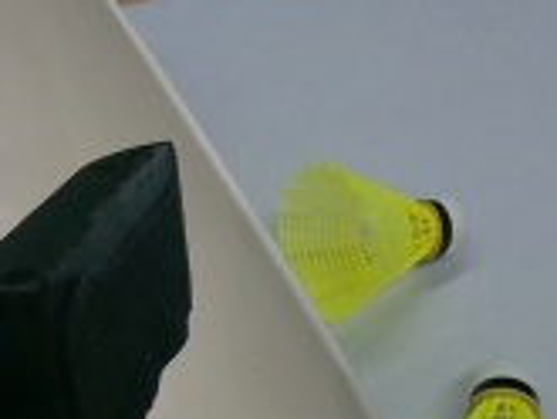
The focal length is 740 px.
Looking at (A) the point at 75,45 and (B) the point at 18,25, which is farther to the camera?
(B) the point at 18,25

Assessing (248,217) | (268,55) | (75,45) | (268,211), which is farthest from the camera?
(268,55)

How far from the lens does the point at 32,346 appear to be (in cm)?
7.2

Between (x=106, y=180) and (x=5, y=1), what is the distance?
0.616ft

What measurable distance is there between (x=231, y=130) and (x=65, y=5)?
160 millimetres

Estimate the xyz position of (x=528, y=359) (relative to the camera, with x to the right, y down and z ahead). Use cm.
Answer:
(10.6, 6.4, 29.8)

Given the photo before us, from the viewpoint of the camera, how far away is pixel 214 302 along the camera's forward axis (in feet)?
0.614

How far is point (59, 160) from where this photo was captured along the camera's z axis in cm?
29.3

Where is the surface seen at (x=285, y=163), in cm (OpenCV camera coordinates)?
(0.5, -2.2, 36.2)

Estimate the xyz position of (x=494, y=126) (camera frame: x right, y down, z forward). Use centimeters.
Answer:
(12.0, -4.6, 39.6)

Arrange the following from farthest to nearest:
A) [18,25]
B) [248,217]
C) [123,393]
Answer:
[18,25], [248,217], [123,393]

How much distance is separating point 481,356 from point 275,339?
171mm

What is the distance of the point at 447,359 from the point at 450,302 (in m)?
0.029

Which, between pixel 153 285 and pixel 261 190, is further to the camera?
pixel 261 190

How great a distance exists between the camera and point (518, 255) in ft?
1.101

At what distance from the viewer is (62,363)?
0.073 metres

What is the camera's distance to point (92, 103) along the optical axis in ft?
0.763

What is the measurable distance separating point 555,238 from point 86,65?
0.760ft

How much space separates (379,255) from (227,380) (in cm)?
10.6

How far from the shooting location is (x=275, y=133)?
376 millimetres

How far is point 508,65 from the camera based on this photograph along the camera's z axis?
43.4 centimetres

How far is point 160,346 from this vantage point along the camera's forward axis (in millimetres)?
93

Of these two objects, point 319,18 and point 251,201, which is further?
point 319,18
